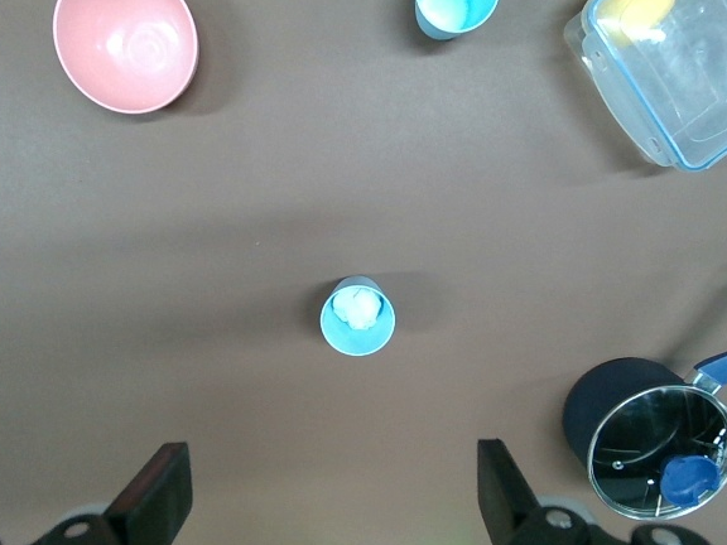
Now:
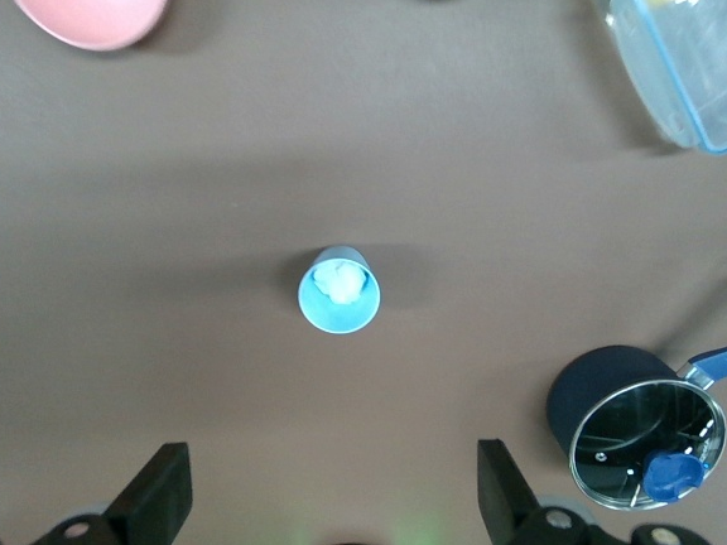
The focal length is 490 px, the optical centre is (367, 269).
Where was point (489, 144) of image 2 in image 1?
[486, 175]
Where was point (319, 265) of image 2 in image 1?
[338, 293]
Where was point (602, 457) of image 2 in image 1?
[619, 465]
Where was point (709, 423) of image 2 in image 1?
[722, 431]
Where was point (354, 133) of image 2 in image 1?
[363, 172]
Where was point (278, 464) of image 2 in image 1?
[306, 492]
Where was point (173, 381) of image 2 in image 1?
[204, 413]
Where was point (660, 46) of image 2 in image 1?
[631, 79]
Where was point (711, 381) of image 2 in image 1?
[718, 386]
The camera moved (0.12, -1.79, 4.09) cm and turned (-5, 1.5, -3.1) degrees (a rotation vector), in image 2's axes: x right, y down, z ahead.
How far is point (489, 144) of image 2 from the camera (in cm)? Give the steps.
In image 1: (486, 175)
Lens distortion: small
With the camera's turn undone = (486, 175) rotated by (5, -1.5, 3.1) degrees = (481, 137)
Disparity in x = 481 − 489 = -8 px, too small to triangulate
Estimated depth ≈ 49.8 cm
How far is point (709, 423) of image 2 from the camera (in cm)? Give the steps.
In image 1: (722, 431)
Lens distortion: small
With the camera's turn undone = (722, 431) rotated by (5, -1.5, 3.1) degrees = (686, 400)
Disparity in x = 686 − 709 = -23 px
Pixels from centre = 686 − 367 = 319 px
Depth = (focal length × move right − pixels from centre × move ahead) / disparity = (490 × 0.12 − 319 × 4.09) / (-23) = (58.8 − 1304.71) / (-23) = -1245.91 / (-23) = 54.2 cm
